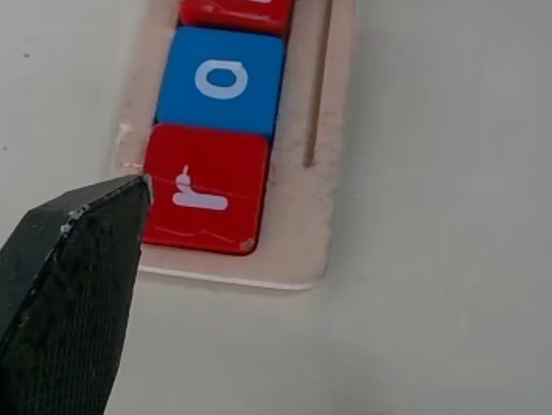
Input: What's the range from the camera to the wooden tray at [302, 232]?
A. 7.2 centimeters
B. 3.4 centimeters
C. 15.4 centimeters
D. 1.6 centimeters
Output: C. 15.4 centimeters
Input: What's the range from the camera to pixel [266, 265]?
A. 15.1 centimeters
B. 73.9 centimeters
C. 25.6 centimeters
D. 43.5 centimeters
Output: A. 15.1 centimeters
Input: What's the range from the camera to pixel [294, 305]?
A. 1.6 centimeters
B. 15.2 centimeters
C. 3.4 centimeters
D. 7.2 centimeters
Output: B. 15.2 centimeters
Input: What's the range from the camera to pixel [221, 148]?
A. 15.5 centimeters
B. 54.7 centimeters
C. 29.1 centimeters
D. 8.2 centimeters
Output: A. 15.5 centimeters
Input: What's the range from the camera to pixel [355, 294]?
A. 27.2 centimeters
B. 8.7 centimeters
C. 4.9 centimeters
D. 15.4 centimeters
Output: D. 15.4 centimeters
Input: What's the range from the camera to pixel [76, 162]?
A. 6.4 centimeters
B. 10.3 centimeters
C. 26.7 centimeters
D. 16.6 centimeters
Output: D. 16.6 centimeters
